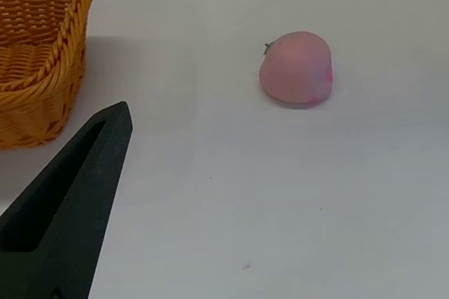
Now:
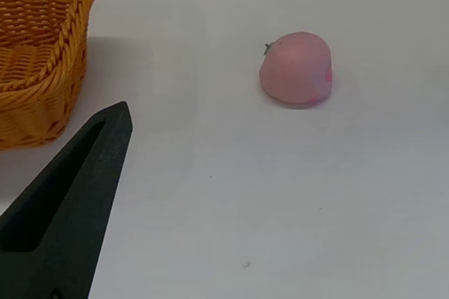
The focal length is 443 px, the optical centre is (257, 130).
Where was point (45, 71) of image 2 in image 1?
[43, 71]
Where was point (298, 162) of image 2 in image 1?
[298, 163]
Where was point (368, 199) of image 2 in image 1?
[368, 200]
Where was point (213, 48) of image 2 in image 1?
[212, 47]
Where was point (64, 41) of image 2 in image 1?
[63, 40]
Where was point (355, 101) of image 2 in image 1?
[355, 101]
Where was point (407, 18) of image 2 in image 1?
[408, 17]
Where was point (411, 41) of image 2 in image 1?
[412, 40]
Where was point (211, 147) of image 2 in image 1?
[211, 147]
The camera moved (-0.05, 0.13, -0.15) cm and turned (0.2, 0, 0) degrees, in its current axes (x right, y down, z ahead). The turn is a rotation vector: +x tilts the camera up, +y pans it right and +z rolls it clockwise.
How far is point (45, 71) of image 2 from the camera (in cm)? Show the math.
Match in image 1: (43, 71)
Lens distortion: small
With the camera's turn undone = (43, 71) rotated by (-0.2, 0, 0) degrees = (43, 73)
Disparity in x = 43 - 45 = -2 px, too small to triangulate
Depth ≈ 29.9 cm
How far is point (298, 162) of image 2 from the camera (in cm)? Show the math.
Match in image 1: (298, 163)
Lens distortion: small
With the camera's turn undone = (298, 163) rotated by (-0.2, 0, 0) degrees = (298, 165)
Disparity in y = 165 - 162 = 3 px, too small to triangulate
Depth ≈ 32.4 cm
